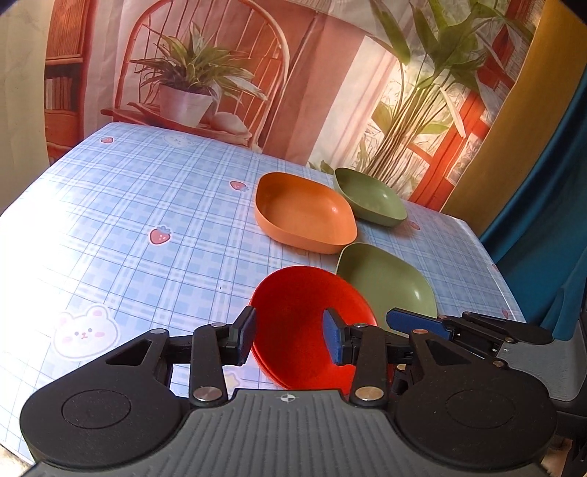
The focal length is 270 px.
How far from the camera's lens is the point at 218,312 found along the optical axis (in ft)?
0.796

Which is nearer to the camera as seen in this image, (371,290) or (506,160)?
(371,290)

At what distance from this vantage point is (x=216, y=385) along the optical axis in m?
0.062

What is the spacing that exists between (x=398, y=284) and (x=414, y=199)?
0.389 m

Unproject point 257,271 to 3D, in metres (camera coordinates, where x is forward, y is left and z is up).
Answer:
(0.295, 0.034, -0.027)

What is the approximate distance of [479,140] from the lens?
0.519 meters

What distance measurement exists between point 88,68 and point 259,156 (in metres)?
0.535

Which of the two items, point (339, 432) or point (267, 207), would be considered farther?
point (267, 207)

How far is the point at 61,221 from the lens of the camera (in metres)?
0.238

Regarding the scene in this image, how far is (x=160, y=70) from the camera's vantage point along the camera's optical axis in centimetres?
46.8

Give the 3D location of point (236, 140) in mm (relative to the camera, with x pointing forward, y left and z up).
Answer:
(595, 124, 246)

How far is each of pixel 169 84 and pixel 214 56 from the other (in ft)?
0.407

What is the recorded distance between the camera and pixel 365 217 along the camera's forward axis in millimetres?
430

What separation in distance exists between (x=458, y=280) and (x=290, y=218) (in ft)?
1.055

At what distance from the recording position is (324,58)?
1.493 ft

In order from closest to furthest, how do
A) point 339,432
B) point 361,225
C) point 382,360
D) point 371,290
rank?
point 339,432, point 382,360, point 371,290, point 361,225

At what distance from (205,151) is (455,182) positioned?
0.599 meters

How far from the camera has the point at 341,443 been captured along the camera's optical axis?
4.4 cm

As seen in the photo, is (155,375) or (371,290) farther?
(371,290)

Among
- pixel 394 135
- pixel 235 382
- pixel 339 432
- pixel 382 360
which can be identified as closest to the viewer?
pixel 339 432

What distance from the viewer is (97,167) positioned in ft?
1.053

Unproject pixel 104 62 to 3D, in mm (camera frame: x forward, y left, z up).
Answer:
(434, 451, 447)

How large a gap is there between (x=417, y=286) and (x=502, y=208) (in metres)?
0.622
